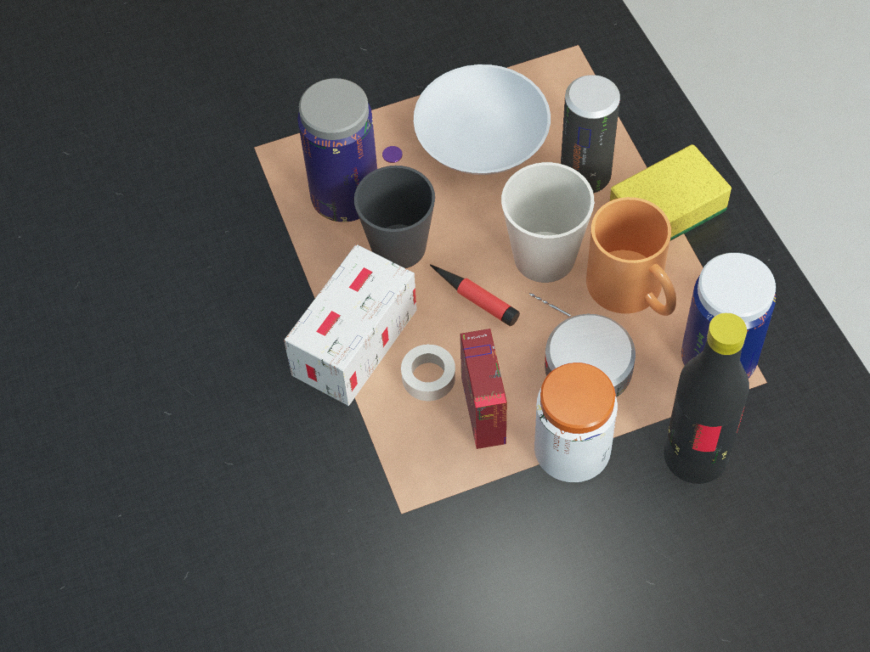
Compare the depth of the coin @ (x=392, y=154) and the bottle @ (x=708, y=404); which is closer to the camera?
The bottle.
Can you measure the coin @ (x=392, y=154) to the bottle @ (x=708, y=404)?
~49 centimeters.
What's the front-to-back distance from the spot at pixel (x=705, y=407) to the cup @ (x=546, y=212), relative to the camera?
~24 centimeters.
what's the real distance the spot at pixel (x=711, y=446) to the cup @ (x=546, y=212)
~32 centimeters.
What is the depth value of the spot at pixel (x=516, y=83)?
~168 centimeters.
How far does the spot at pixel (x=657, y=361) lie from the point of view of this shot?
~154 centimeters.
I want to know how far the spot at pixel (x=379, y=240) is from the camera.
~155 centimeters.
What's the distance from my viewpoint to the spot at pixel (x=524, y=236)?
~151 centimeters.
